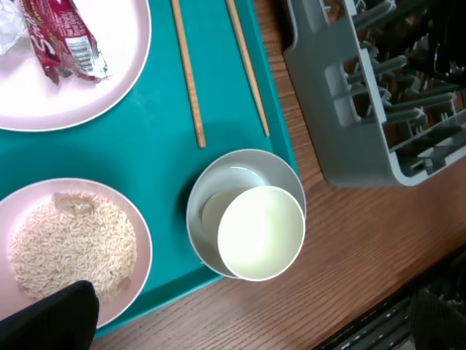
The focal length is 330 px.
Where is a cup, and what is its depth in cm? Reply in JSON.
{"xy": [253, 224], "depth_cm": 28.5}
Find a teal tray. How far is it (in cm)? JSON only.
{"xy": [131, 151], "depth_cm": 30.1}
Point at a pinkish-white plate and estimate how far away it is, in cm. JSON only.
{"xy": [2, 94], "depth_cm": 25.6}
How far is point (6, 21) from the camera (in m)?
0.224
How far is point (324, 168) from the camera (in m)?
0.377
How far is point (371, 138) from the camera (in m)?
0.300
